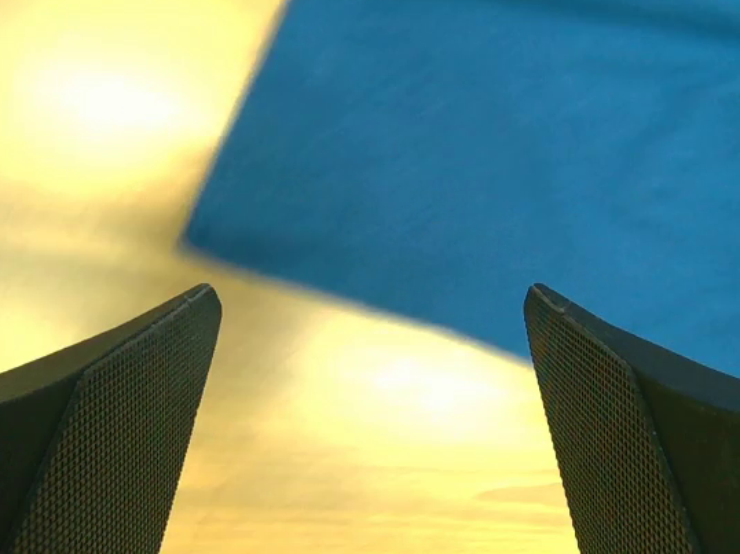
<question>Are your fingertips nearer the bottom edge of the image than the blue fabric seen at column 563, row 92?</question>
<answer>Yes.</answer>
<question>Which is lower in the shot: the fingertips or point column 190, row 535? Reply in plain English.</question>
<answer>In the shot, point column 190, row 535 appears lower than the fingertips.</answer>
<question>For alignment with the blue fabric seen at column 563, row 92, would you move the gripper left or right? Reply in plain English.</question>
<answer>With respect to the fingers, the blue fabric seen at column 563, row 92 is located on the right.</answer>
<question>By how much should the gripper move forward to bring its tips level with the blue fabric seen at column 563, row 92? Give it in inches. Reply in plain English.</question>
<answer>Along the tool axis, the blue fabric seen at column 563, row 92 sits beyond the tool tip by 4.6 inches.</answer>
